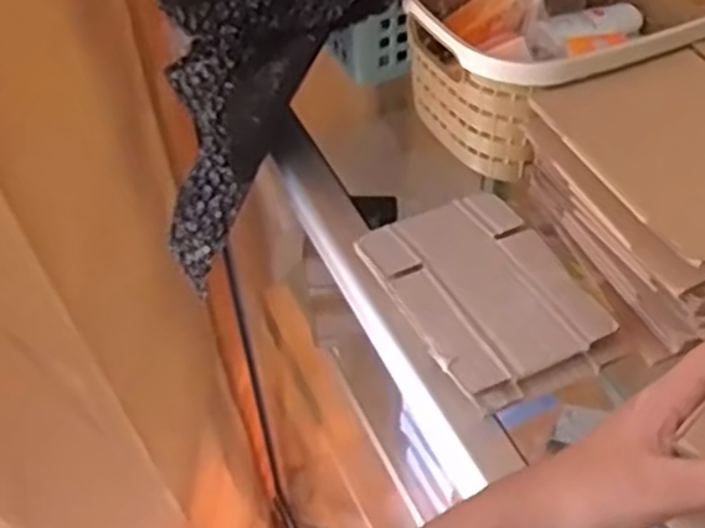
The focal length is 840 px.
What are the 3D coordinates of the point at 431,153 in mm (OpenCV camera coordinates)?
(81, -111, 853)

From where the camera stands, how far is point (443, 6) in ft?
2.065

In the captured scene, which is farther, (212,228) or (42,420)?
(42,420)

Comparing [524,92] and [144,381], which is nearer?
[524,92]

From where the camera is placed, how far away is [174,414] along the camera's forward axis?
43.64 inches

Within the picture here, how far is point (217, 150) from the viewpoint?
0.618 m

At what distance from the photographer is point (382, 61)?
0.652 meters

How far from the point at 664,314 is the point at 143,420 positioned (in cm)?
77.3

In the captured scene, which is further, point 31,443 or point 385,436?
point 31,443

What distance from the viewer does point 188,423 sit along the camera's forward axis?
44.90 inches

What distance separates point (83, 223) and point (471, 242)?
18.92 inches

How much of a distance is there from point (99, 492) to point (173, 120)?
47.0cm

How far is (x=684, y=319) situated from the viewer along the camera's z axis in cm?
44.7

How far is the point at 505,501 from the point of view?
14.31 inches

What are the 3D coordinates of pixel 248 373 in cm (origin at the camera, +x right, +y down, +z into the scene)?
(-13.5, 14.9, 117.1)

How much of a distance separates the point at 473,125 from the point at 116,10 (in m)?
0.365

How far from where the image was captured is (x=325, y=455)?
54.10 inches

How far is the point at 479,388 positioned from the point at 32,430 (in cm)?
65.9

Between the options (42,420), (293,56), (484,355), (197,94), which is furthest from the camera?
(42,420)

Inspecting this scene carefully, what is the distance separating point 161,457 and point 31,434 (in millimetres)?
224

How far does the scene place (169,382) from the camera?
3.504 feet

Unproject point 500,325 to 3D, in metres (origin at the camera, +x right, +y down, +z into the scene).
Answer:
(0.084, 0.035, 0.469)

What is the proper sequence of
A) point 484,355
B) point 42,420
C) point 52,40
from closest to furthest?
point 484,355
point 52,40
point 42,420
